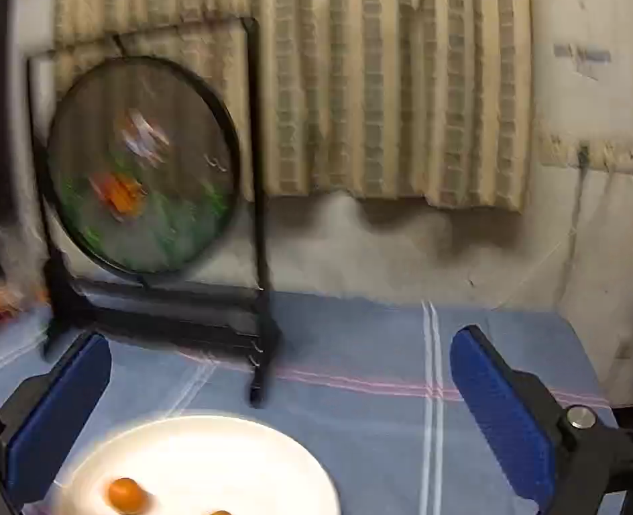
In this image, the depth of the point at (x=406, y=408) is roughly 45.9 centimetres.
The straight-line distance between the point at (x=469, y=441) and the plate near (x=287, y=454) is 19.5 centimetres.
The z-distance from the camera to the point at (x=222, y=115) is 43.8 centimetres.
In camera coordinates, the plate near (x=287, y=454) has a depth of 38.4 centimetres.
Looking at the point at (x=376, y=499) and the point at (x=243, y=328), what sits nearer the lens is the point at (x=376, y=499).
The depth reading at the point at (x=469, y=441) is 39.8 centimetres.
